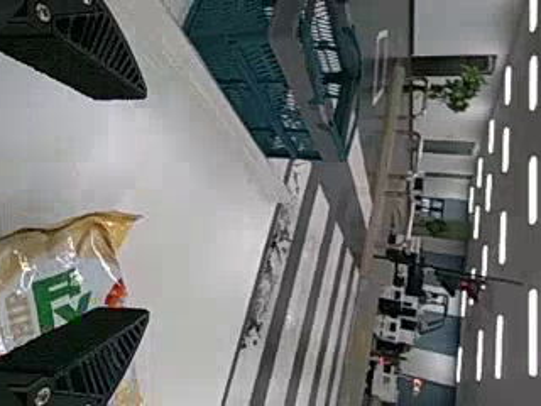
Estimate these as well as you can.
range offset the spot at (425, 85) behind the spot at (318, 323) (metres):
3.94
the spot at (318, 323)–the spot at (425, 85) distance (metres):
6.36
the spot at (298, 307) z-depth (metres):
3.41
true distance the spot at (338, 388) to the spot at (53, 92) (metres):
6.43
measured depth of the spot at (338, 388) (metres):
5.82
deeper object, the spot at (342, 168) vs the spot at (53, 92):
spot at (342, 168)
3D dist the spot at (342, 168) to the spot at (298, 307) (metres):
1.81
camera depth of the spot at (48, 105) (metres):
0.32
